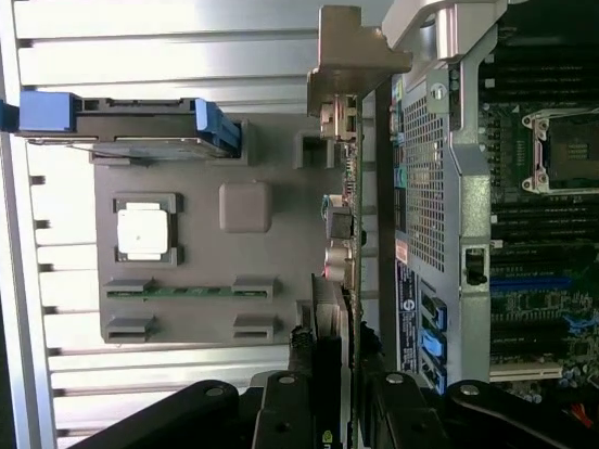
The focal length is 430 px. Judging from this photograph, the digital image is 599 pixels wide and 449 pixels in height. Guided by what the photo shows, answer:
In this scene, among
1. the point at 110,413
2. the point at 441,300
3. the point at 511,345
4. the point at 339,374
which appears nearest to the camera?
the point at 339,374

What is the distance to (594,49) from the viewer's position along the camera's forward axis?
1.166ft

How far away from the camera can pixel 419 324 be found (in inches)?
14.91

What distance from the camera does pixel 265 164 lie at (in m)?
0.384

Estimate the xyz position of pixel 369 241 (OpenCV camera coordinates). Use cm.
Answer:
(6.4, 1.5, 39.1)

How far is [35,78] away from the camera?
386mm

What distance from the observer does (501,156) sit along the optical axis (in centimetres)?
36.7

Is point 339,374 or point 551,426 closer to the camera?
point 551,426

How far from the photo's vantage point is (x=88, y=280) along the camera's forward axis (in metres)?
0.401

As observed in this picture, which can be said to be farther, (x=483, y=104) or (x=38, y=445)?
(x=38, y=445)

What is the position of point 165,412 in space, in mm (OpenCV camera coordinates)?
(-28, 40, 91)

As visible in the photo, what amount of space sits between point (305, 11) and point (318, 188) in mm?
157

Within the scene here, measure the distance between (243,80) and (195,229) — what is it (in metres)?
0.140

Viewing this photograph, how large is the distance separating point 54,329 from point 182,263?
0.457ft

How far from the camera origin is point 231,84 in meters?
0.382

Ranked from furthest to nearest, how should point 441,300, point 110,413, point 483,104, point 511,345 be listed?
point 110,413
point 511,345
point 483,104
point 441,300

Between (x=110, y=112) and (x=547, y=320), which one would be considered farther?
(x=547, y=320)

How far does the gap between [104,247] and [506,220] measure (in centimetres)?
35.9

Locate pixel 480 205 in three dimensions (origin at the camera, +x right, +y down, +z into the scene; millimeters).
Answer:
(96, -10, 223)

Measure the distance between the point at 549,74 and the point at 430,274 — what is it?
0.733ft

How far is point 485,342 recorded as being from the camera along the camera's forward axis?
9.06 inches

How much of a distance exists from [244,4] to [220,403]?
0.367 metres

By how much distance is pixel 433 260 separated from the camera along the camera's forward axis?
0.275m
